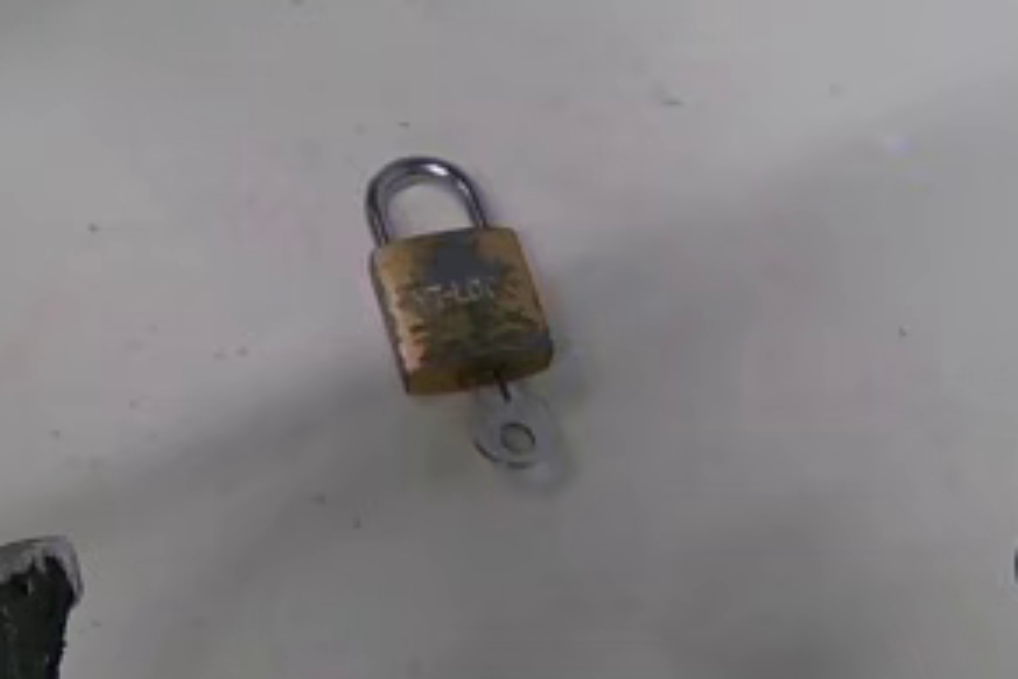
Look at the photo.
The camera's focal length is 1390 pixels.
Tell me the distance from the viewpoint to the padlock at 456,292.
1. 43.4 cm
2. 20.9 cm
2
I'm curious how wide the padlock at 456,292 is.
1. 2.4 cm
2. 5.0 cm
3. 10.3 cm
1
